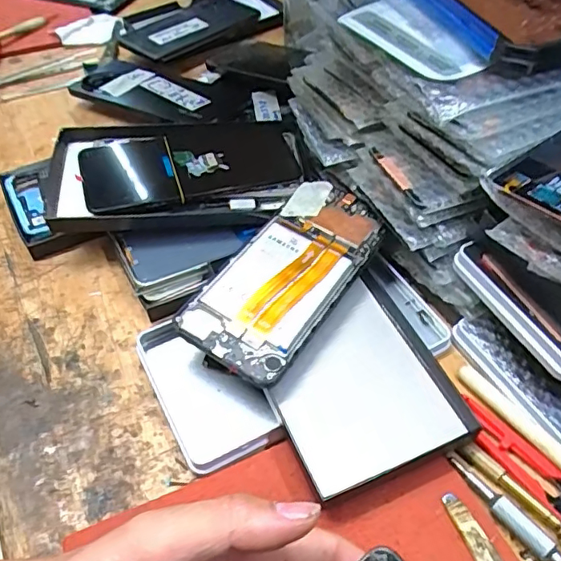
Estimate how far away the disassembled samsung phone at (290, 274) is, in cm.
35.0
